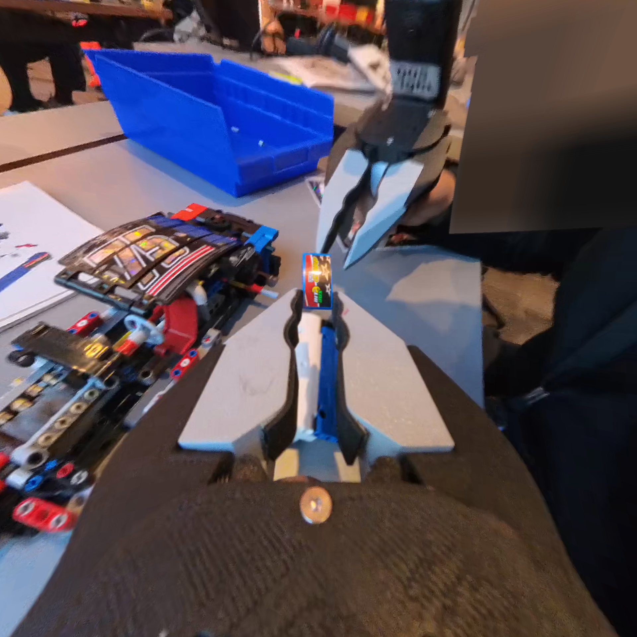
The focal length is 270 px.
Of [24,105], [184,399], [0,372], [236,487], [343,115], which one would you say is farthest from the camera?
[24,105]

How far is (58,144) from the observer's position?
15.45 inches

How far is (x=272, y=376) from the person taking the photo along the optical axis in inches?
3.24

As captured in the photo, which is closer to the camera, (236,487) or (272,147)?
(236,487)

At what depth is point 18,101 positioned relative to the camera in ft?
4.724

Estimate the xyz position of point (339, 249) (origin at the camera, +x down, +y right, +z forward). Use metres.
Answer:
(-0.083, 0.026, 0.324)

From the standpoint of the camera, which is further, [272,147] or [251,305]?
[272,147]

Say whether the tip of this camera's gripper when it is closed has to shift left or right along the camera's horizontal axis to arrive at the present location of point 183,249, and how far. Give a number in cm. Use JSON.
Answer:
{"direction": "left", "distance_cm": 8.9}

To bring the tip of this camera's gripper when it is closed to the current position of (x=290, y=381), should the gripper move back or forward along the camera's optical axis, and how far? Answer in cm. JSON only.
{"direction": "back", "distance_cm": 7.2}

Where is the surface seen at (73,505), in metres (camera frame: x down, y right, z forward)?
(0.086, -0.113, 0.123)

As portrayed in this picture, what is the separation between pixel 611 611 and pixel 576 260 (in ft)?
0.768

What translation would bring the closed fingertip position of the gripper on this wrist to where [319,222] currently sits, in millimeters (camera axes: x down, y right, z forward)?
(-62, 1, 62)

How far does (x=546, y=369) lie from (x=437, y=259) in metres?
0.171

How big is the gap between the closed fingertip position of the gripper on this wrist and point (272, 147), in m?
0.471

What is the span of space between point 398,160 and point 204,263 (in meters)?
0.177

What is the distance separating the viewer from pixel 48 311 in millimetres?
210

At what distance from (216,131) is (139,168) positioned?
157 millimetres

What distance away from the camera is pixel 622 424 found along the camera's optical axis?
6.76 inches

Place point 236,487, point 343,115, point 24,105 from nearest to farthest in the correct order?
point 236,487
point 343,115
point 24,105

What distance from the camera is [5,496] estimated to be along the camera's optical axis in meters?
0.122

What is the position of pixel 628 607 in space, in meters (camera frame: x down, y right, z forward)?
(0.156, 0.167, 0.144)

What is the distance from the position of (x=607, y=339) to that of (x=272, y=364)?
0.234m

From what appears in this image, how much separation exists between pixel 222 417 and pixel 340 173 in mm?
215

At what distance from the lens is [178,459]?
6.1 centimetres

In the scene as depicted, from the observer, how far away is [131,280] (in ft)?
0.501

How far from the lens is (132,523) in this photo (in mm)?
51

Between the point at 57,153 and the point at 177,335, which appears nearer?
the point at 177,335
